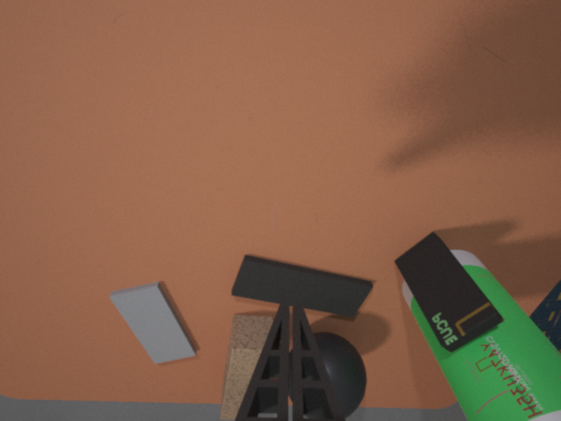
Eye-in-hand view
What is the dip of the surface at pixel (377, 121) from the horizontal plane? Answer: 0°.
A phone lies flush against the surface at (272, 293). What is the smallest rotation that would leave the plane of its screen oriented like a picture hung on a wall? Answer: 90°.
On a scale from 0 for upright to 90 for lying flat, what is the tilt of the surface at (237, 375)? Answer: 90°.
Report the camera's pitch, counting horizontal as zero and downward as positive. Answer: 57°.
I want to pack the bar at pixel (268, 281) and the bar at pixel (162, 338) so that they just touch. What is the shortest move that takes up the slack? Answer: 4.2 cm.
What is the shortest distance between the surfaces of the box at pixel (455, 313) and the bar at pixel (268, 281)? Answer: 2.2 cm.
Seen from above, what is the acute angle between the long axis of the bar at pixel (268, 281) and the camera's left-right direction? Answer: 19°.
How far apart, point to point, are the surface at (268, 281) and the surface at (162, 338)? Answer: 9.0 cm.
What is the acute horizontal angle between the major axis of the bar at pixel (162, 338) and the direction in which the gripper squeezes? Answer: 79°.
